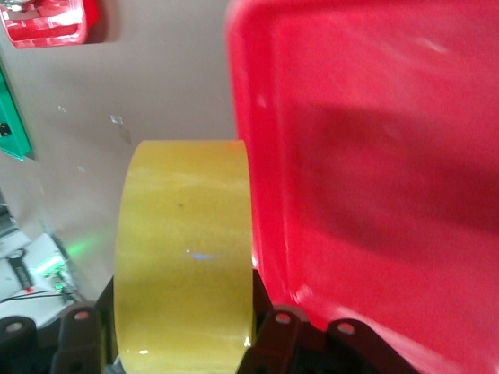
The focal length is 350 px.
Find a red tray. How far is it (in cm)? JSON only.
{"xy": [364, 62], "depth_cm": 22.6}
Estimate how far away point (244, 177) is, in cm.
13.9
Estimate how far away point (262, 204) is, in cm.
31.8
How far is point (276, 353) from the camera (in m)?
0.091
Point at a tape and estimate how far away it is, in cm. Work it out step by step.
Pixel: (182, 277)
Edge pixels: (116, 257), (250, 257)
Apparent size = 250 - 116 = 134 px
Actual size ≈ 4.9 cm
Depth = focal length × actual size / apparent size = 350 × 4.9 / 134 = 12.8 cm
